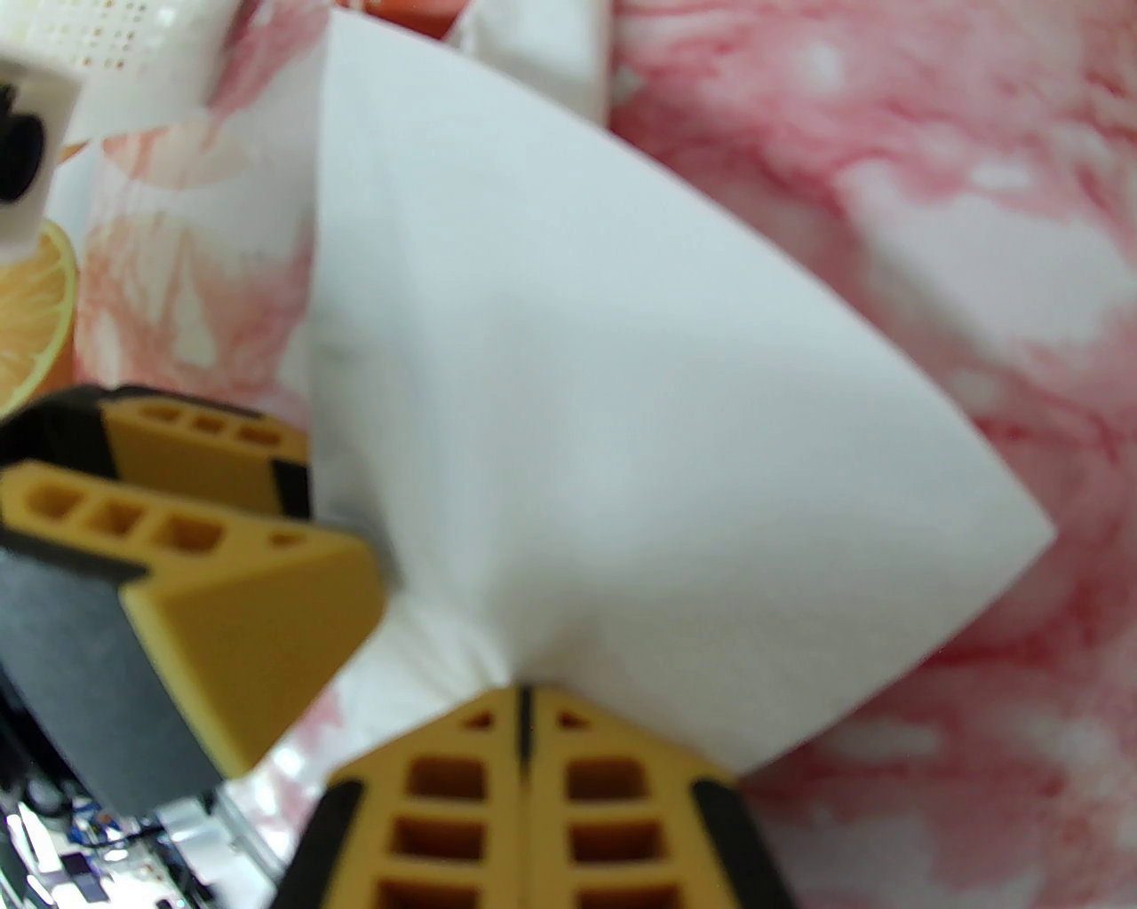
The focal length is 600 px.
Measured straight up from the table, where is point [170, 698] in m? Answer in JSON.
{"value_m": 0.056}
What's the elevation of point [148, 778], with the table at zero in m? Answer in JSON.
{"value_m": 0.063}
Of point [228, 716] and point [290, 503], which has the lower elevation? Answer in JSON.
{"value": "point [290, 503]"}
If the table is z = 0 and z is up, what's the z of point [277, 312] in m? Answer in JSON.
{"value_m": 0.000}
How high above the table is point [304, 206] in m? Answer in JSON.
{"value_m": 0.000}
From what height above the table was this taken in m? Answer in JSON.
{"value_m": 0.071}
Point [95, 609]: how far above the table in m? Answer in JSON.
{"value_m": 0.064}
